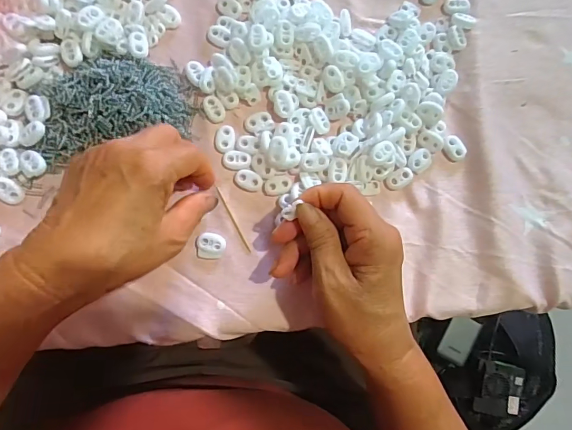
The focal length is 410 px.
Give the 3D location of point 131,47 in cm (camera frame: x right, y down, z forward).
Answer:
(-12.3, -13.4, 33.9)

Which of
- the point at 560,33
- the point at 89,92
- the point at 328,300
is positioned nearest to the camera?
the point at 328,300

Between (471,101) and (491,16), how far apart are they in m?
0.083

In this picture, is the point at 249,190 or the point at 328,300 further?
the point at 249,190

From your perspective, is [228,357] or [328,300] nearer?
[328,300]

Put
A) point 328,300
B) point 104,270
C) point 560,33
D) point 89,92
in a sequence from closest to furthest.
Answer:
point 104,270 < point 328,300 < point 89,92 < point 560,33

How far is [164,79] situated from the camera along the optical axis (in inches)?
13.45

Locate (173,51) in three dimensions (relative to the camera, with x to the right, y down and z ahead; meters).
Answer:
(-0.094, -0.137, 0.353)

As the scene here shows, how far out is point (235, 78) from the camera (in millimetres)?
334

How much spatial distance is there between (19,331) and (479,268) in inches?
12.58

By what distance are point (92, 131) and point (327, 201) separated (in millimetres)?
188

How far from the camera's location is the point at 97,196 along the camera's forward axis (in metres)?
0.247

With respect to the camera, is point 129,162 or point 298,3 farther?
point 298,3

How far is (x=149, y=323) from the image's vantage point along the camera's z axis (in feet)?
1.048

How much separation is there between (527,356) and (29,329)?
26.19 inches

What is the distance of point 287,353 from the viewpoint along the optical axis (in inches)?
18.26

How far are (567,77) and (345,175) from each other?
22.7cm

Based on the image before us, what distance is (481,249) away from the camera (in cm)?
33.3

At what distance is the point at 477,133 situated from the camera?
0.345 meters

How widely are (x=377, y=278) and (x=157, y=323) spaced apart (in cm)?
17.2

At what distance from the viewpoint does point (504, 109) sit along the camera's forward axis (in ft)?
1.142

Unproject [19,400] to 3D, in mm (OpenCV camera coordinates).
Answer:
(-253, 176, 409)

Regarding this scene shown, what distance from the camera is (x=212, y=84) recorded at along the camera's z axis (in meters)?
0.340
